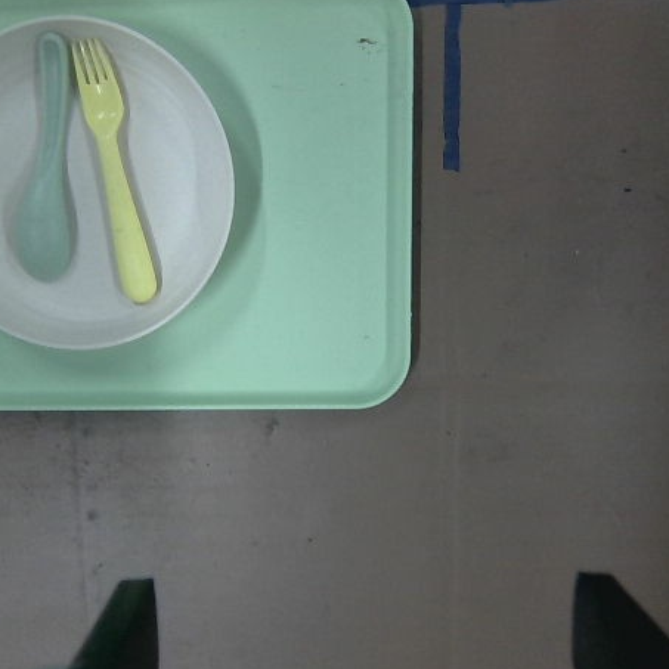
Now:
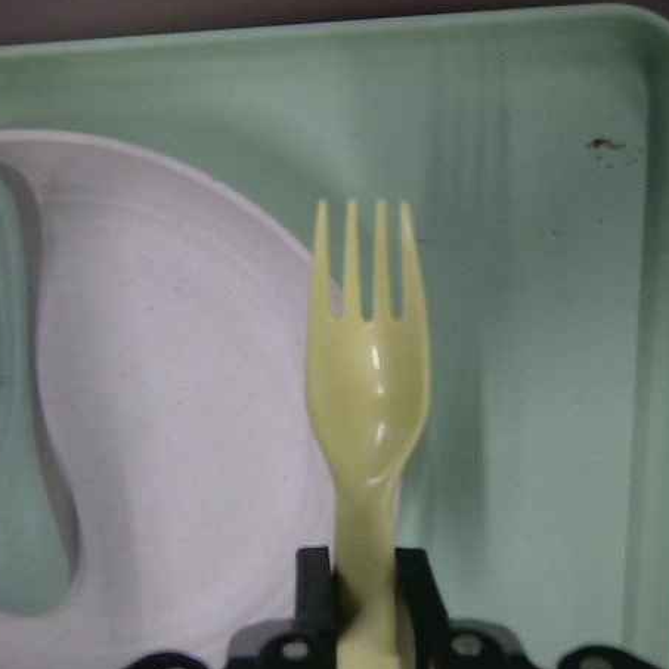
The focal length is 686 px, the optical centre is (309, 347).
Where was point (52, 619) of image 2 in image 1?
[61, 288]
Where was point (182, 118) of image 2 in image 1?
[153, 18]
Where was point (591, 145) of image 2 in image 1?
[359, 41]
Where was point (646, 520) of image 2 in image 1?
[392, 255]
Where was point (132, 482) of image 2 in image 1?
[111, 208]
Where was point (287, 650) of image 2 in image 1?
on the gripper
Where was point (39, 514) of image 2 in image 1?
[61, 224]
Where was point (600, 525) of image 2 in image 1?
[367, 256]
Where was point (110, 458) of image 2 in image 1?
[101, 194]
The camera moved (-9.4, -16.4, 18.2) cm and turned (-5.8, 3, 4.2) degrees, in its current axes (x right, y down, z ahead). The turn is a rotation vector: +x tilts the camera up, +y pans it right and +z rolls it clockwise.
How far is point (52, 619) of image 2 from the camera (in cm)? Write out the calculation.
Same point in image 1: (61, 288)
Lens distortion: small
With the camera's turn undone = (61, 288) rotated by (5.8, -3, -4.2) degrees = (10, 236)
Shift in y = 236 - 619 = -383 px
Pixels from centre = 236 - 347 = -111 px
Depth = (focal length * move down - pixels from centre * move ahead) / shift = (686 * (-16.4) - (-111) * 18.2) / (-383) = (-11250.4 - (-2020.2)) / (-383) = -9230.2 / (-383) = 24.1 cm
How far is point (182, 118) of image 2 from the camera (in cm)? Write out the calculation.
Same point in image 1: (153, 18)
Lens distortion: small
With the camera's turn undone = (153, 18) rotated by (5.8, -3, -4.2) degrees = (77, -63)
Shift in y = -63 - 118 = -181 px
Pixels from centre = -63 - 347 = -410 px
Depth = (focal length * move down - pixels from centre * move ahead) / shift = (686 * (-16.4) - (-410) * 18.2) / (-181) = (-11250.4 - (-7462)) / (-181) = -3788.4 / (-181) = 20.9 cm
